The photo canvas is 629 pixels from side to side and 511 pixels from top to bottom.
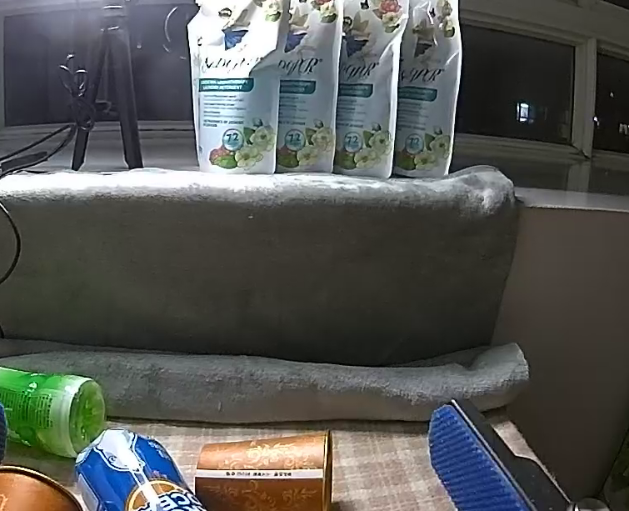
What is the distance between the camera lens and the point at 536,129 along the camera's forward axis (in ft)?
4.160

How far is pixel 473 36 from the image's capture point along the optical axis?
3.815 feet

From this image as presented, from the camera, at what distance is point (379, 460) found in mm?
382

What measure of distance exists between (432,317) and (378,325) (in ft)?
0.175

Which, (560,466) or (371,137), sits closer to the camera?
(371,137)

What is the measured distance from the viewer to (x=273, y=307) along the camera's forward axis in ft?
1.442

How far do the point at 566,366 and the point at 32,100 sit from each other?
3.932ft

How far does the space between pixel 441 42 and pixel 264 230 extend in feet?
0.998

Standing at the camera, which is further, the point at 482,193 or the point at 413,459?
the point at 482,193

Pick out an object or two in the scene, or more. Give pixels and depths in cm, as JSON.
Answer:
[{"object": "brown cup", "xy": [267, 481], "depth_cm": 28.1}, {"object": "green bottle", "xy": [43, 409], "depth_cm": 31.6}]

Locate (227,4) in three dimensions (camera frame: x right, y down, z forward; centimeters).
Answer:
(-8.1, -26.1, 48.3)

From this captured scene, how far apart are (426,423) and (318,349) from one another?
11.8 cm

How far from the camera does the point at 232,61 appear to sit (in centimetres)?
49.4

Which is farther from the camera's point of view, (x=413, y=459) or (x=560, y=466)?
(x=560, y=466)

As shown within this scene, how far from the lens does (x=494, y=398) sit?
42.5 cm

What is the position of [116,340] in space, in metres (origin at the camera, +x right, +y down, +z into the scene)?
(-0.173, 0.076, 0.426)

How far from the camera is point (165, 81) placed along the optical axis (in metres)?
1.111

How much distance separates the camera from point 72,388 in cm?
33.0
